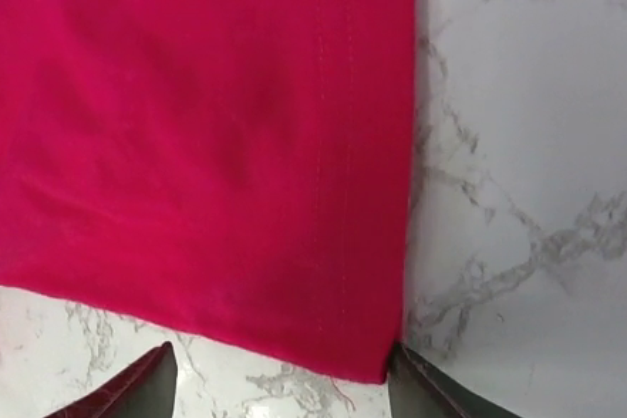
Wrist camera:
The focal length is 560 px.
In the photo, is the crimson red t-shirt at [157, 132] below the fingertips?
no
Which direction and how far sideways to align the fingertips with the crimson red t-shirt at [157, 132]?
1.3 inches to the left
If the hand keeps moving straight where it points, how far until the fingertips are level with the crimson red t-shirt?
approximately 1.8 inches
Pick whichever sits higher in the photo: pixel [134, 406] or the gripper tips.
the gripper tips
